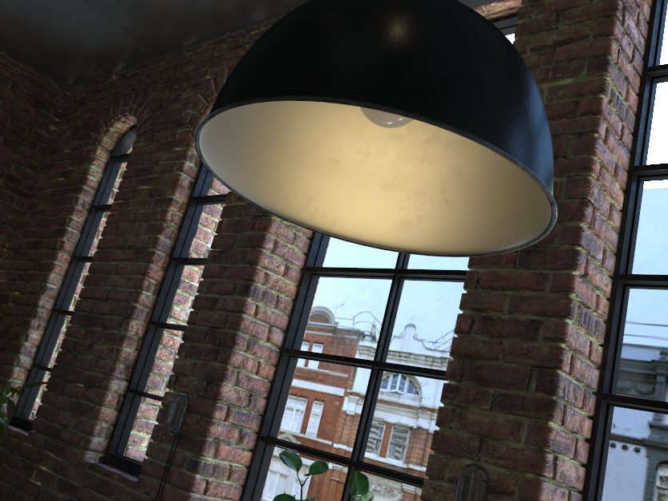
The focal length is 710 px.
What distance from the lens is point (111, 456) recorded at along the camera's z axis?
9.73 feet

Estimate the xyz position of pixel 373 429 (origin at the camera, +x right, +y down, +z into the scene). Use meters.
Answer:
(0.13, 0.61, 2.43)

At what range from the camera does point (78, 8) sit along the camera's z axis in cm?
357

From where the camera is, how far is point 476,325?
2.00 m

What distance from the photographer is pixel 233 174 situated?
118 centimetres

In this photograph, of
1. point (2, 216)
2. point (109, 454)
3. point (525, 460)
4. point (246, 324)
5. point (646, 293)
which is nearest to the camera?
point (525, 460)

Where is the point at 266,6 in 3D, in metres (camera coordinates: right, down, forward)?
(-0.31, -1.12, 3.18)

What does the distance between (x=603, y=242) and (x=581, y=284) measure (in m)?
0.19

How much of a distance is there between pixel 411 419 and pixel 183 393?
35.1 inches

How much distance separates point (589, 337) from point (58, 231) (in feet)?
9.66

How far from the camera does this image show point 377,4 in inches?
35.0

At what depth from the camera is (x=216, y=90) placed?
334cm

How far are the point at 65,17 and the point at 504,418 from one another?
10.3 feet

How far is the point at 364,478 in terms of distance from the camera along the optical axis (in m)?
2.26

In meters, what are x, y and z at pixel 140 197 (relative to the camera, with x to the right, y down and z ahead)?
(-0.96, -0.26, 3.42)

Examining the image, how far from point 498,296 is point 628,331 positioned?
1.24ft

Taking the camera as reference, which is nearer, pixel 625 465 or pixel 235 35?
pixel 625 465

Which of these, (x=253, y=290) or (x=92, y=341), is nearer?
(x=253, y=290)

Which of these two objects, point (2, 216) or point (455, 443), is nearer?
point (455, 443)

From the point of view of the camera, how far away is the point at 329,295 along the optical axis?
9.15 ft

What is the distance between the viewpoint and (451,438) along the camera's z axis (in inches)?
75.5

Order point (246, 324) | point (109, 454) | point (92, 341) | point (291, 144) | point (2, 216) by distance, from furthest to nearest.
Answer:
point (2, 216)
point (92, 341)
point (109, 454)
point (246, 324)
point (291, 144)

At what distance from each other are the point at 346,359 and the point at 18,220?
2.71 meters
